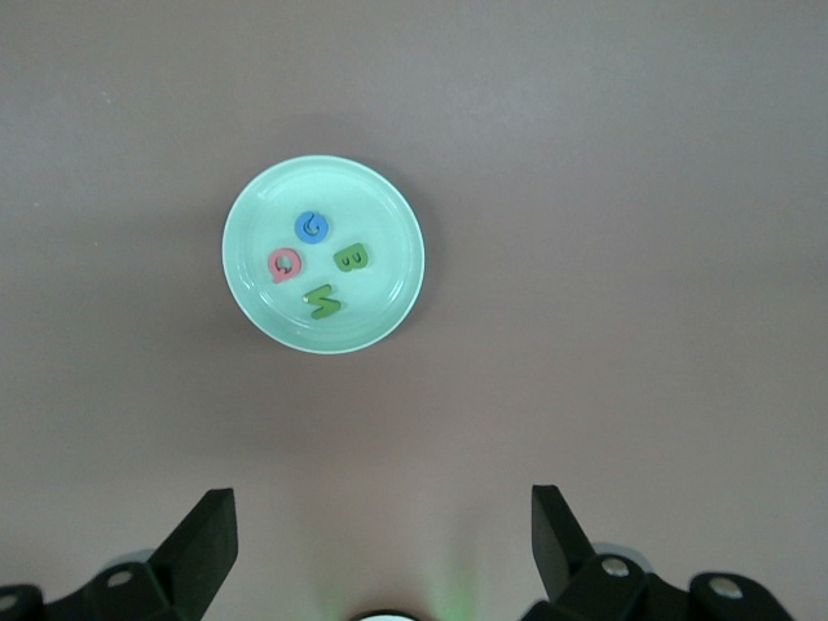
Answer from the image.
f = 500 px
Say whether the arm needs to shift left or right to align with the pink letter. left
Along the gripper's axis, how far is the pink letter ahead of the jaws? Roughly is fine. 360 mm
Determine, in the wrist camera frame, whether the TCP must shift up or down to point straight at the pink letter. up
